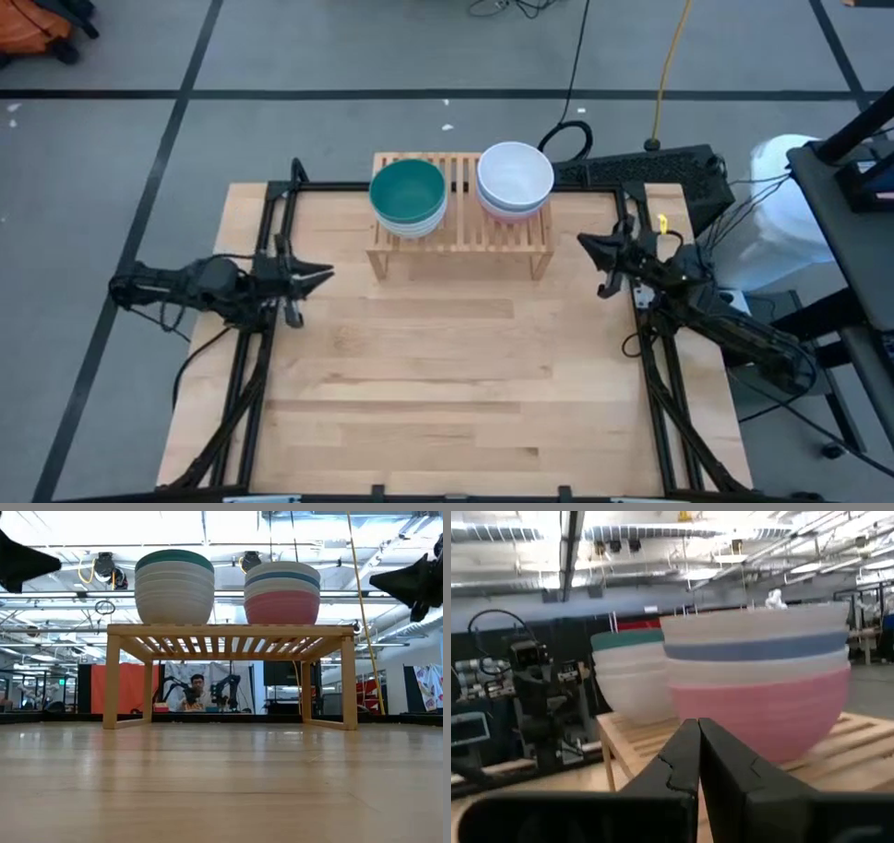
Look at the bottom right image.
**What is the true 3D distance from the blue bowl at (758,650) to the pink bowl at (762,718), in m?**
Just about 0.049 meters.

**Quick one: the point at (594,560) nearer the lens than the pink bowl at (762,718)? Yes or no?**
No

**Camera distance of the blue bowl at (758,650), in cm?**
About 19.4 centimeters.

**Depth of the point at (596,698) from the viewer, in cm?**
Roughly 467.1 centimeters from the viewpoint.

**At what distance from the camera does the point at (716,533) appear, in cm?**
Approximately 454.4 centimeters.

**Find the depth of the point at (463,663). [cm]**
It's about 246.3 centimeters away.

